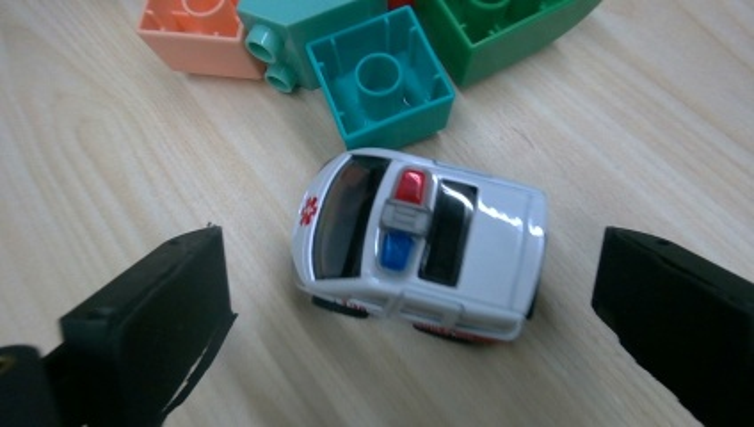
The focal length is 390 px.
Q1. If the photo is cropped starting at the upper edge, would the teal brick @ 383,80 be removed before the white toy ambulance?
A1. yes

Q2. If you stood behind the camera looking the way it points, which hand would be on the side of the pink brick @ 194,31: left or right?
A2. left

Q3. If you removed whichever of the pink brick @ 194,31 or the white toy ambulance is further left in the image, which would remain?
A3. the white toy ambulance

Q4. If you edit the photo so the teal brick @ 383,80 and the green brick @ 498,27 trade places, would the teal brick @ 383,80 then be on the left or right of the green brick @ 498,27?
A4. right

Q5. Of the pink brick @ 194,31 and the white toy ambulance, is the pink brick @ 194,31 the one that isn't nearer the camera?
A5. yes

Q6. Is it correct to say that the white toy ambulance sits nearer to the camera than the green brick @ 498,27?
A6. yes

